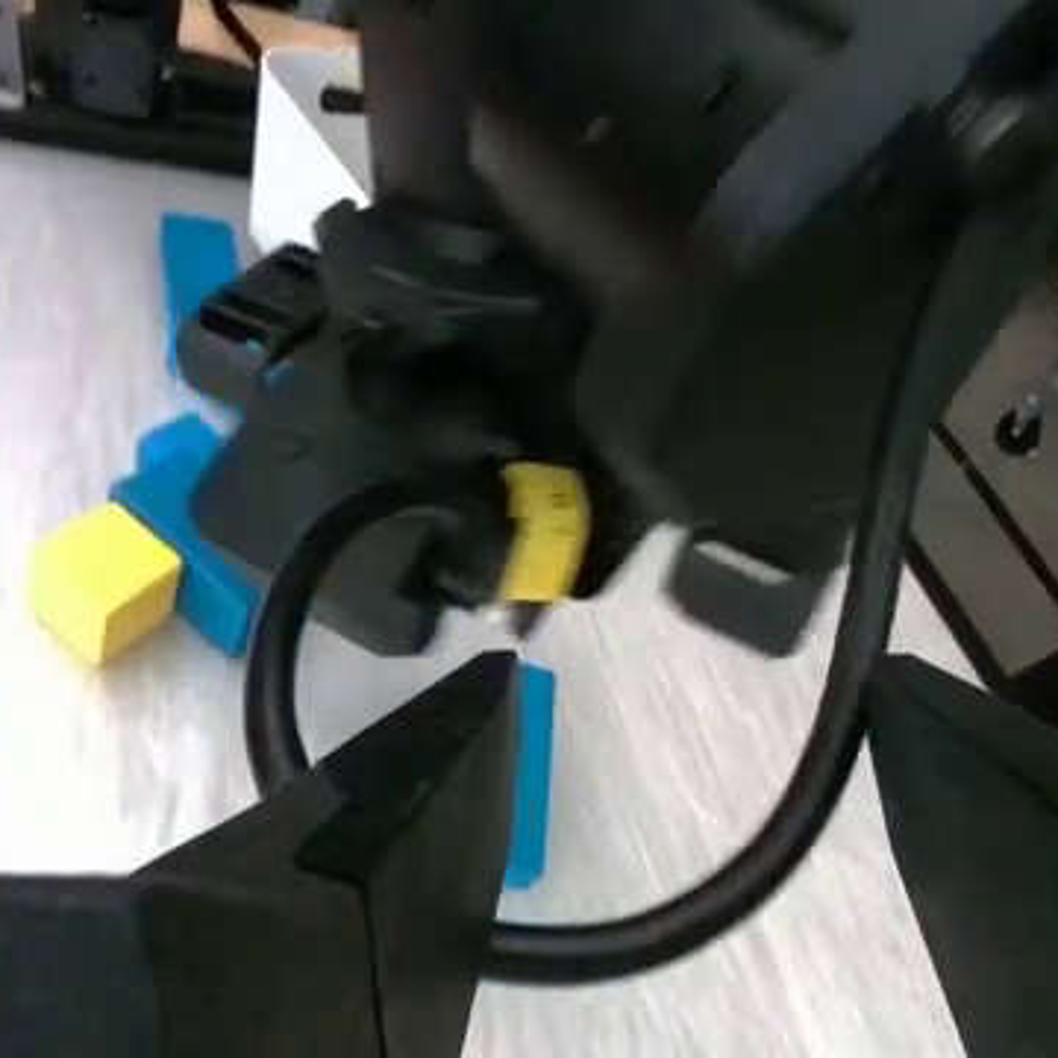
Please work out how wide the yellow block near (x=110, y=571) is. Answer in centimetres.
4.1
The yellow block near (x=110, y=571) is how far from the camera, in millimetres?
277
